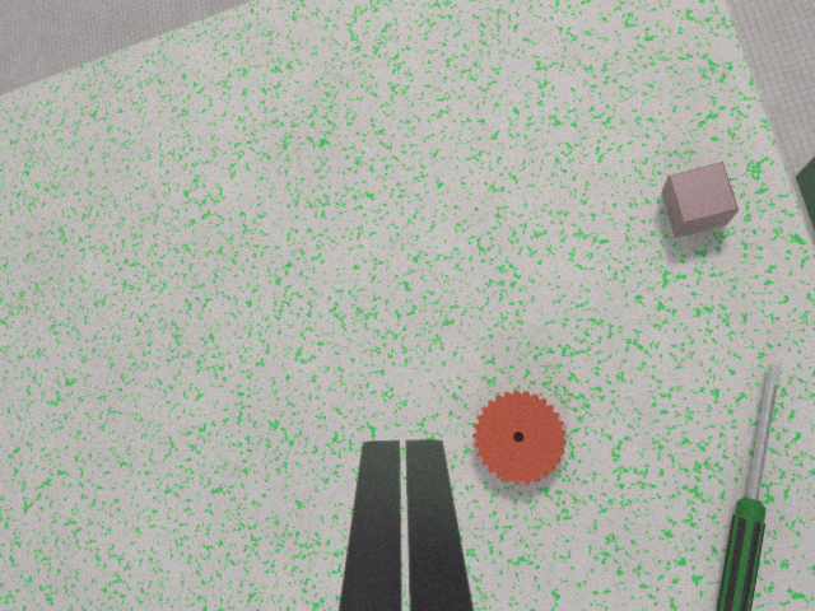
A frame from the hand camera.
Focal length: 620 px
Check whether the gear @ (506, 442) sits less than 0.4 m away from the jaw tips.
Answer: yes
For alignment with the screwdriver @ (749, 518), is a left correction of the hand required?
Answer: no
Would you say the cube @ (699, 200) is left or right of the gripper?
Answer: right
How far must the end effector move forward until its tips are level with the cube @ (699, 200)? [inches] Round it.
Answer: around 8 in
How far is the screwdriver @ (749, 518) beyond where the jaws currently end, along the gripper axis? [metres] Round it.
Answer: around 0.13 m
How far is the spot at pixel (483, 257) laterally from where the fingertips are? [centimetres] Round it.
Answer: 5 cm right
